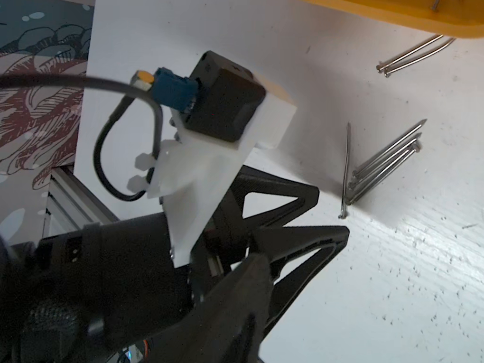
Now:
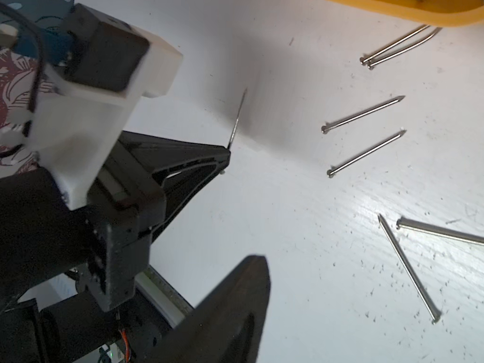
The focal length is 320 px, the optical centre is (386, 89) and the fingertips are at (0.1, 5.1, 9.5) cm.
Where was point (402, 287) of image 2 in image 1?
[419, 291]
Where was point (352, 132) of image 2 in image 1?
[368, 138]
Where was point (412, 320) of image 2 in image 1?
[429, 323]
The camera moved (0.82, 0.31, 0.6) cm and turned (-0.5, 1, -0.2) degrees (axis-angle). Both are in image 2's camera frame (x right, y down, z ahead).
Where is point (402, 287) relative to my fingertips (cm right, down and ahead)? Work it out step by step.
Match in image 1: (419, 291)
Lens distortion: small
With the camera's turn undone = (419, 291) rotated by (0.5, -1, 0.2) degrees = (413, 287)
Parallax in x = 413 - 402 = 11 px
Pixels from centre = 413 - 386 = 27 px
Depth = (focal length * move right - pixels from centre * move ahead) / parallax = (320 * 0.82 - 27 * 0.6) / 11 = (262.4 - 16.2) / 11 = 246.2 / 11 = 22.4 cm
Right of the camera ≈ 1.1 cm
Down from the camera ≈ 13.0 cm
Offset = (right, down, depth) - fingertips = (1.1, 13.0, 22.4) - (0.1, 5.1, 9.5) = (1.0, 7.9, 12.9) cm
Is that point where the fingertips would close? no
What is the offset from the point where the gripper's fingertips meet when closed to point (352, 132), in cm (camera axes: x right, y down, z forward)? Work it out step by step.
Match in image 1: (368, 138)
Lens distortion: small, but non-square pixels can throw off triangulation
Estimated depth ≈ 25.0 cm
Right of the camera ≈ -2.7 cm
Down from the camera ≈ 3.1 cm
Offset = (right, down, depth) - fingertips = (-2.7, 3.1, 25.0) - (0.1, 5.1, 9.5) = (-2.8, -2.0, 15.5) cm
Is that point where the fingertips would close? no
